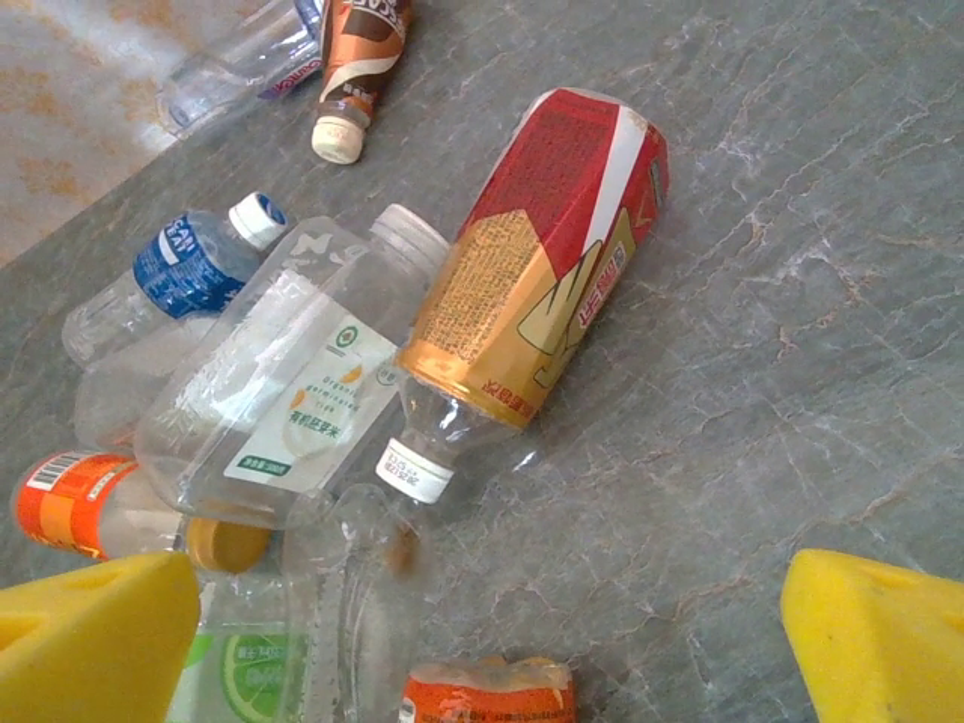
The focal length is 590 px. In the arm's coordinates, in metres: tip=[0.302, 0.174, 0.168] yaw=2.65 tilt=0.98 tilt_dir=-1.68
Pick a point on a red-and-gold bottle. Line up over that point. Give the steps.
Red-and-gold bottle: at (543, 273)
Going straight down, the gripper lands at: (690, 603)
Offset right in the picture ≈ -0.027 m
Offset up in the picture ≈ 0.118 m
Picture right, in the arm's axes = (cos(yaw), sin(yaw)) = (cos(2.65), sin(2.65)) = (-0.882, 0.472)
Picture up, in the arm's axes = (-sin(yaw), cos(yaw)) = (-0.472, -0.882)
Move = offset right · picture right + offset up · picture up = -0.027 · (-0.882, 0.472) + 0.118 · (-0.472, -0.882) = (-0.032, -0.117) m
Target = tip + move = (0.302, 0.174) + (-0.032, -0.117) = (0.270, 0.057) m
Length of the move = √((-0.032)² + (-0.117)²) = 0.121 m
Lined up before moving (within 0.02 m)? 0.121 ≥ 0.02, so no
